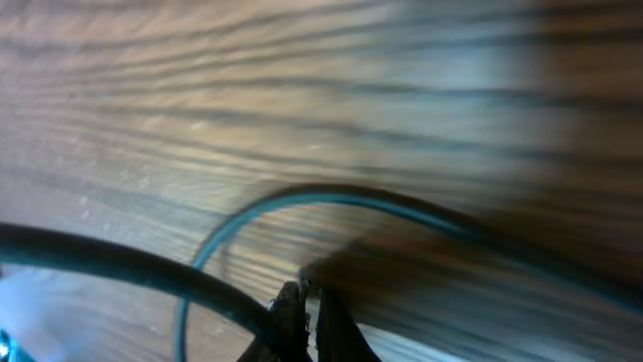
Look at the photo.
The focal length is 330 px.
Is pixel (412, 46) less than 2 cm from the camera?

No

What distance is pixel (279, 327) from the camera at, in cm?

About 6.5 cm

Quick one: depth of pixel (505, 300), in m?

About 0.069 m

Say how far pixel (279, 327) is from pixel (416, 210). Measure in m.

About 0.038 m

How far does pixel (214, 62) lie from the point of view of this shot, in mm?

About 86 mm

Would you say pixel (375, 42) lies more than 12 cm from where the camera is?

No

